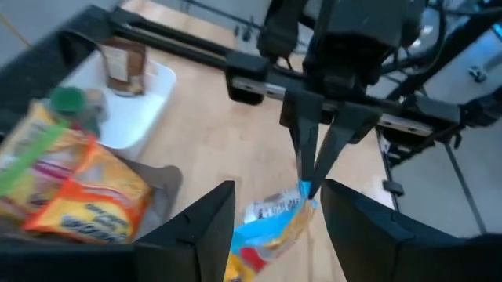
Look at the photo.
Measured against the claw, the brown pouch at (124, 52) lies left.
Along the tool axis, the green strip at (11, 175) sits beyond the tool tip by 13.8 cm.
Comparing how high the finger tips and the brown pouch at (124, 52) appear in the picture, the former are lower.
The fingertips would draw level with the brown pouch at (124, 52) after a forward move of 35.6 cm.
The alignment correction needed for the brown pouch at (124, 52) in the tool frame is 22.9 cm to the left and 5.6 cm up.
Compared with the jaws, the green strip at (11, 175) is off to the left.
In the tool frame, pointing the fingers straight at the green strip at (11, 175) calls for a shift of 26.3 cm to the left and 6.5 cm down.
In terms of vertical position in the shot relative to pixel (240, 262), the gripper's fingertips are further up.
